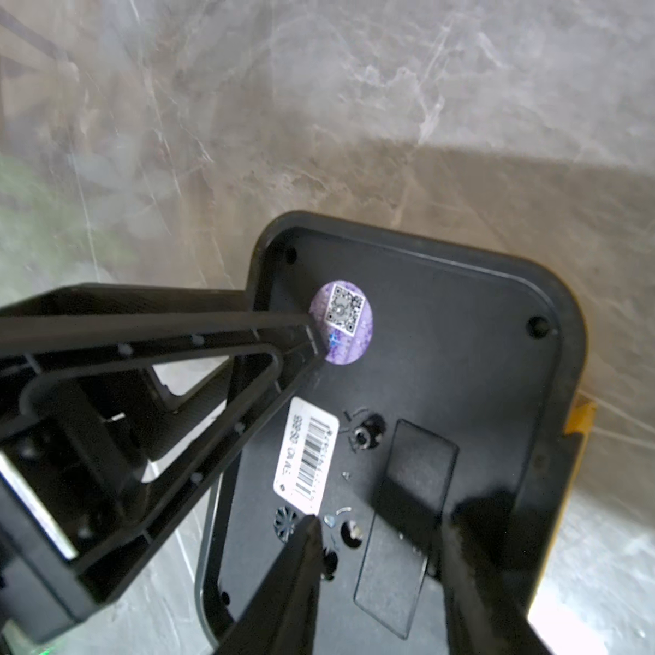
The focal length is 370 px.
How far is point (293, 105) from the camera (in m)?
0.162
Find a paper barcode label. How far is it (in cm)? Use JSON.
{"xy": [310, 438], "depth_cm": 11.6}
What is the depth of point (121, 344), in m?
0.084
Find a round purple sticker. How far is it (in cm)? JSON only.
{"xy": [343, 315], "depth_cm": 10.9}
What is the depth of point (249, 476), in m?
0.128
